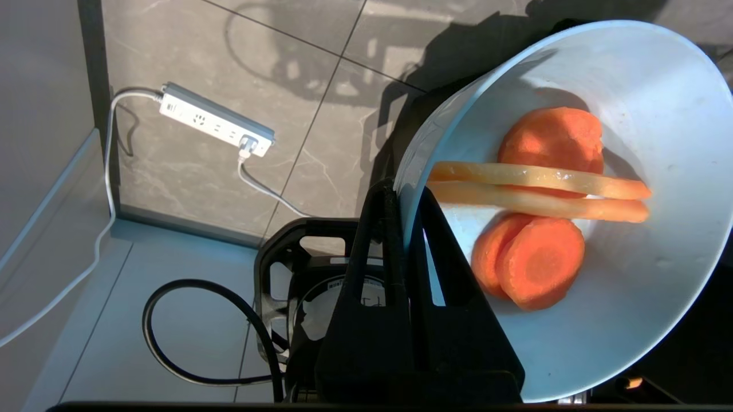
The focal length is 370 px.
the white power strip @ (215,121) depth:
76 cm
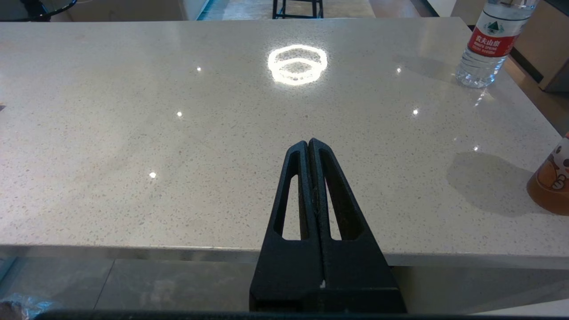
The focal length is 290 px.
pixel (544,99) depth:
188 cm
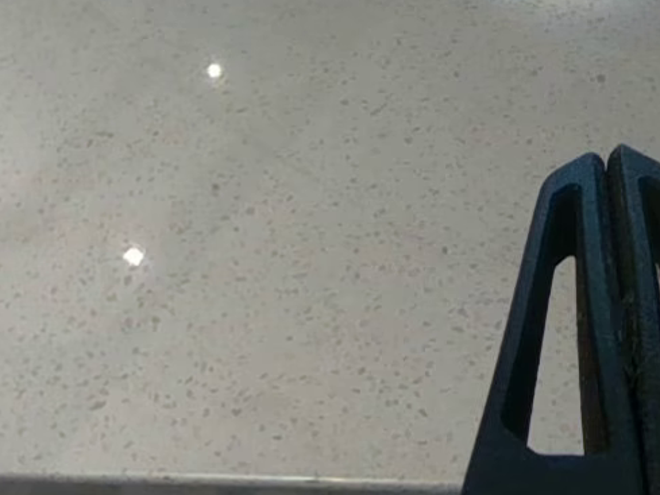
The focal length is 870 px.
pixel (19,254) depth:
44 cm
